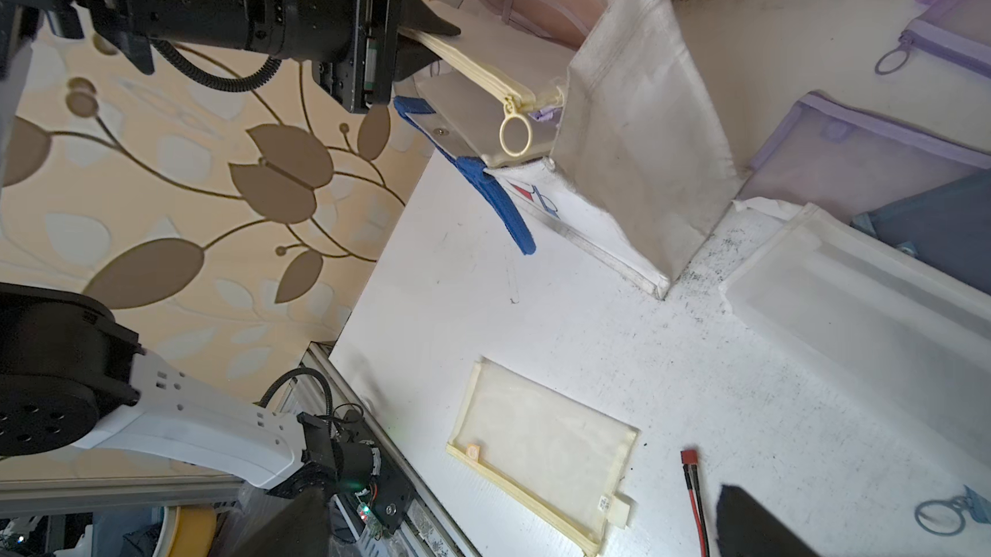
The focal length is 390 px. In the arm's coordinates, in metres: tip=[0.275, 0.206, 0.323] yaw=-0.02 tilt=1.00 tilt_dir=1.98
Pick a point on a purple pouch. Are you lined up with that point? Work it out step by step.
Purple pouch: pixel (839, 158)
Spot straight below the gripper: (711, 485)
Error right in the picture ≈ 0.155 m
Error up in the picture ≈ 0.260 m
Picture right, in the arm's axes = (cos(yaw), sin(yaw)) = (cos(-0.02), sin(-0.02)) = (1.000, -0.020)
Picture up, in the arm's axes = (-sin(yaw), cos(yaw)) = (0.020, 1.000)
Move = error right × picture right + error up × picture up = 0.155 × (1.000, -0.020) + 0.260 × (0.020, 1.000) = (0.160, 0.257) m
Goal = tip + move = (0.275, 0.206) + (0.160, 0.257) = (0.435, 0.463) m
Distance to move = √(0.160² + 0.257²) = 0.303 m
Lined up (within 0.02 m)? 0.303 ≥ 0.02, so no
